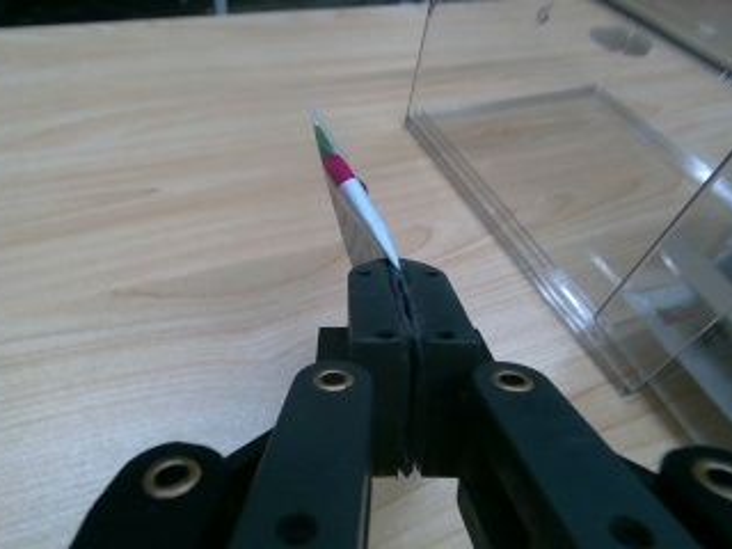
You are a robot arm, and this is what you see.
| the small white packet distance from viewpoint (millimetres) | 148 |
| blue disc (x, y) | Can't see any blue disc. |
